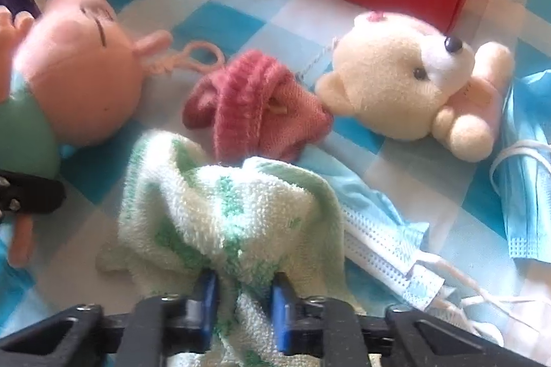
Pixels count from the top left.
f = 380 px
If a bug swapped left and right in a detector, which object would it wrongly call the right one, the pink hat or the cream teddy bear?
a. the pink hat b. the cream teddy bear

a. the pink hat

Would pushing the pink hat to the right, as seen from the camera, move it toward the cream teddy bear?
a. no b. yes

b. yes

